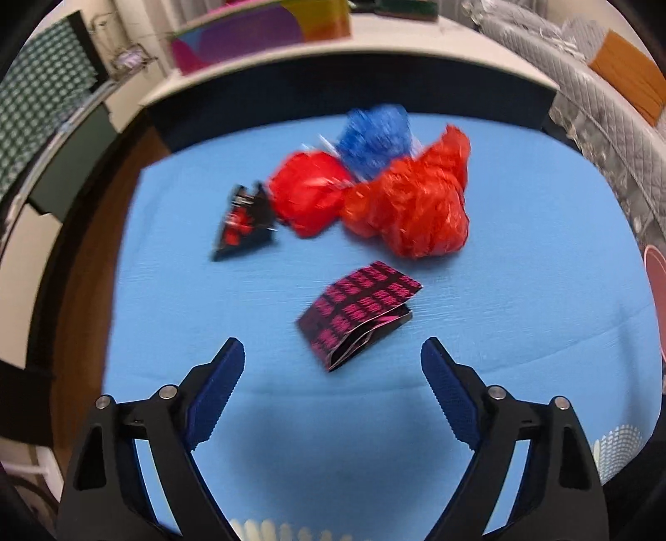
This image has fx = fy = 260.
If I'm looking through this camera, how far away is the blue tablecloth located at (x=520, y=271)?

17.8 centimeters

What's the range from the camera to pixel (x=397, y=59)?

20.5 centimeters

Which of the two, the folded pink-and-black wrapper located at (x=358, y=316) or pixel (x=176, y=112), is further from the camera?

pixel (x=176, y=112)

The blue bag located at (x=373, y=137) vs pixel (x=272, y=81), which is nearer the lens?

the blue bag located at (x=373, y=137)

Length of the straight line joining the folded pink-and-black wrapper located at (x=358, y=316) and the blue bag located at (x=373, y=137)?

14.0 centimeters

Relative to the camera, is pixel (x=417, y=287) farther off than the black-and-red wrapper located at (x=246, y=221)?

no

